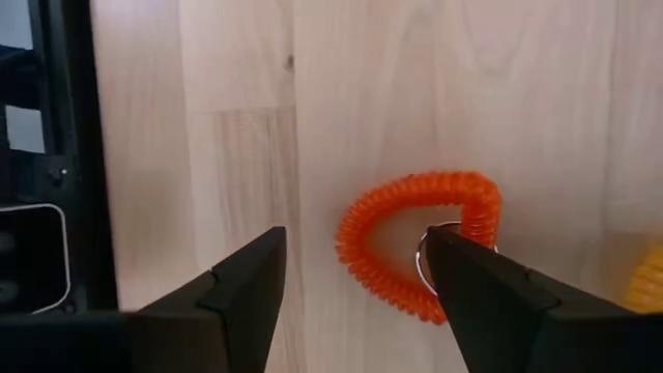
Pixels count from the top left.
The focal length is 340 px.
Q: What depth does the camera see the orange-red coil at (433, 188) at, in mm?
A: It's roughly 98 millimetres from the lens.
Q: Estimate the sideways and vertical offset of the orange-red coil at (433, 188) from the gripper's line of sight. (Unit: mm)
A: Jog 20 millimetres right and 20 millimetres up.
